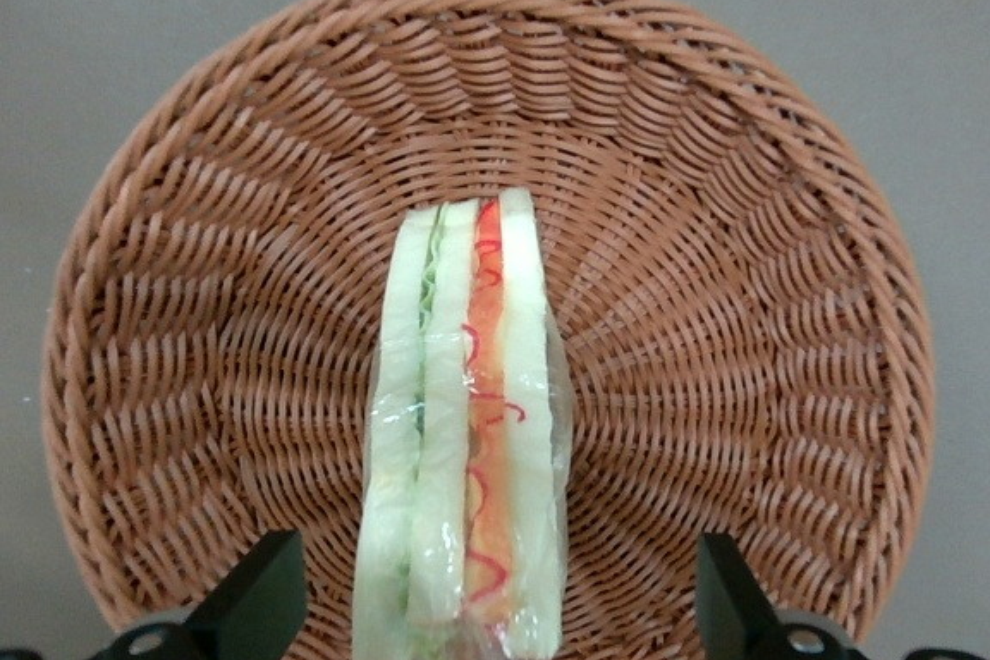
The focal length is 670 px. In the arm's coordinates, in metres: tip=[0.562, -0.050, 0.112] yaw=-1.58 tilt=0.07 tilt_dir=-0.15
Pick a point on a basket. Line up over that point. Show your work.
Basket: pixel (224, 251)
Going straight down, the gripper lands at: (505, 543)
Gap right in the image ≈ -0.108 m
Gap up in the image ≈ 0.075 m
Image right, in the arm's axes = (cos(yaw), sin(yaw)) = (cos(-1.58), sin(-1.58)) = (-0.009, -1.000)
Image up, in the arm's axes = (-sin(yaw), cos(yaw)) = (1.000, -0.009)
Move = gap right * image right + gap up * image up = -0.108 * (-0.009, -1.000) + 0.075 * (1.000, -0.009) = (0.076, 0.107) m
Target = tip + move = (0.562, -0.050) + (0.076, 0.107) = (0.638, 0.057) m
Length of the move = sqrt(0.076^2 + 0.107^2) = 0.131 m
Lined up to begin with (within 0.02 m)? 0.131 >= 0.02, so no
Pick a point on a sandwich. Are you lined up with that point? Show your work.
Sandwich: pixel (459, 461)
Going straight down, the gripper lands at: (505, 543)
Gap right in the image ≈ -0.011 m
Gap up in the image ≈ 0.020 m
Image right, in the arm's axes = (cos(yaw), sin(yaw)) = (cos(-1.58), sin(-1.58)) = (-0.009, -1.000)
Image up, in the arm's axes = (-sin(yaw), cos(yaw)) = (1.000, -0.009)
Move = gap right * image right + gap up * image up = -0.011 * (-0.009, -1.000) + 0.020 * (1.000, -0.009) = (0.020, 0.011) m
Target = tip + move = (0.562, -0.050) + (0.020, 0.011) = (0.582, -0.039) m
Length of the move = sqrt(0.020^2 + 0.011^2) = 0.023 m
Lined up (within 0.02 m)? 0.023 >= 0.02, so no
